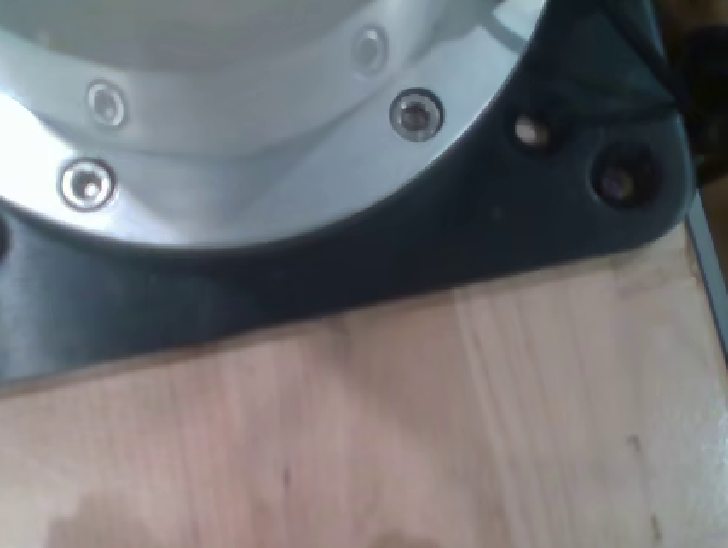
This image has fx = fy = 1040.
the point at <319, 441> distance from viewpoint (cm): 17
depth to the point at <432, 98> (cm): 17
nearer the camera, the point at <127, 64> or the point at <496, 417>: point at <127, 64>
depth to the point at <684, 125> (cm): 18
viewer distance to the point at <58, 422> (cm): 17
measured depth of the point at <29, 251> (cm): 17
